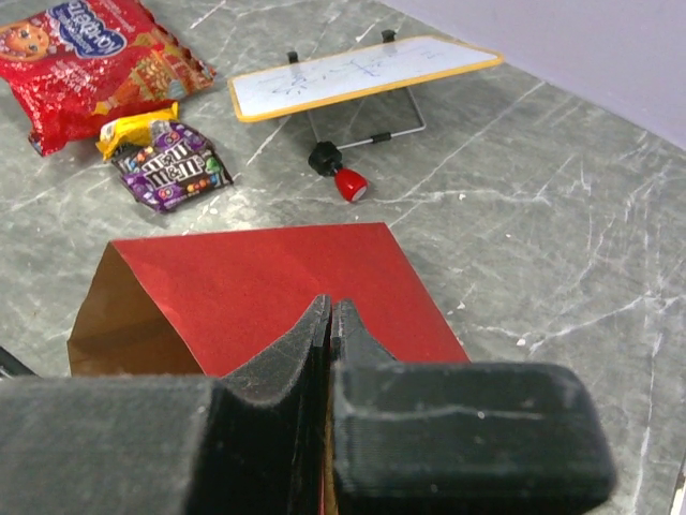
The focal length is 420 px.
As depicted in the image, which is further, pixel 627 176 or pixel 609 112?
pixel 609 112

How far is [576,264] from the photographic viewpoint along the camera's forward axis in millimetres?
517

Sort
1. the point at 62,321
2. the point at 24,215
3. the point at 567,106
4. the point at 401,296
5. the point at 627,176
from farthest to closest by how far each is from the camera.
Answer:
the point at 567,106 > the point at 627,176 > the point at 24,215 > the point at 62,321 > the point at 401,296

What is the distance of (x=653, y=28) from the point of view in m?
0.51

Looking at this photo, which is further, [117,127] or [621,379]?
[117,127]

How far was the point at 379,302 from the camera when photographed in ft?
1.15

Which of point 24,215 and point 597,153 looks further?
point 597,153

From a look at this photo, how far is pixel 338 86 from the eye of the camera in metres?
0.45

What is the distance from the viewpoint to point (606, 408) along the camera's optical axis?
1.486 ft

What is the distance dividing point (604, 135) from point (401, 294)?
1.421 feet

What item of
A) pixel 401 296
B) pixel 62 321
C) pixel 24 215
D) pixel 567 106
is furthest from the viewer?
pixel 567 106

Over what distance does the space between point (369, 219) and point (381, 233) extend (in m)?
0.11

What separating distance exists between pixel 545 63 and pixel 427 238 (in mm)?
344

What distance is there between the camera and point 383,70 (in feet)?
1.58

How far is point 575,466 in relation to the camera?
0.04 metres

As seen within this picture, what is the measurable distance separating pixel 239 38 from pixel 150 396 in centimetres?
70.4

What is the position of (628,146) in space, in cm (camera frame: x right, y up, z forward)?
(39.4, 15.3, 59.2)

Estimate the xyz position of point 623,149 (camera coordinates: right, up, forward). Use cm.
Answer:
(38.5, 14.8, 58.9)

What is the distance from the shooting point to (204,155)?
51.9cm

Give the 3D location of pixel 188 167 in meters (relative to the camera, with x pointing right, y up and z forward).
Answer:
(-0.195, 0.104, 0.502)

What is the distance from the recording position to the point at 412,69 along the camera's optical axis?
0.47 metres

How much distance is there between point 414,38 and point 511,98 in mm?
168

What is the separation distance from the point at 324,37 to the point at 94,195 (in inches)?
15.81
